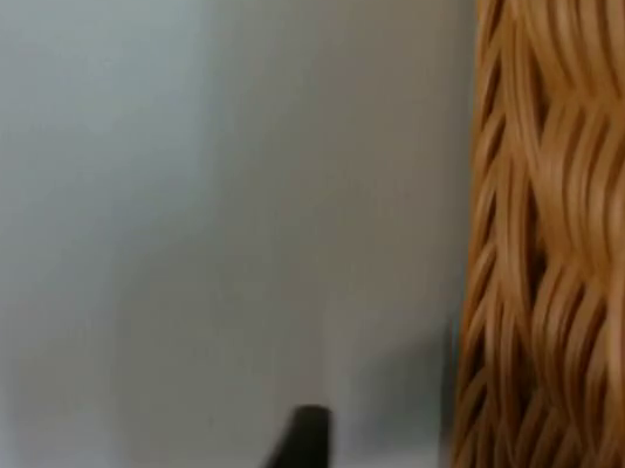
more distant: point (370, 325) or point (227, 45): point (370, 325)
distance from camera to point (251, 424): 0.12 metres
point (336, 118) / point (251, 424) distance: 0.05 metres
